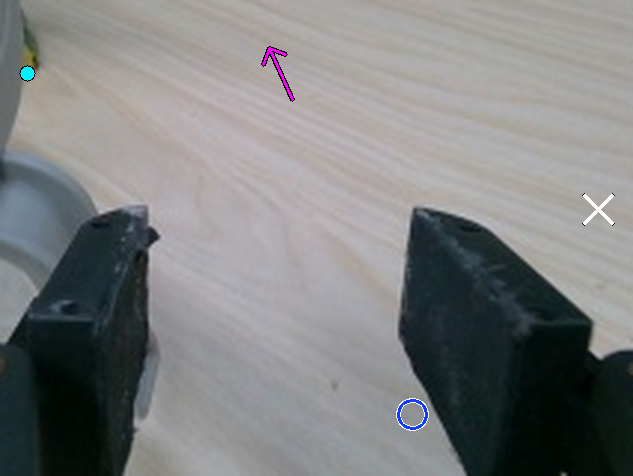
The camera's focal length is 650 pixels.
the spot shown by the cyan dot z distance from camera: 301 mm
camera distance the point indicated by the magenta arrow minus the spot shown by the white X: 72 mm
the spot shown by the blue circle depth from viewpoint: 186 mm
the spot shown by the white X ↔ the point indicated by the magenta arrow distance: 161 mm
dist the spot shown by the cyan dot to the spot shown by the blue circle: 242 mm
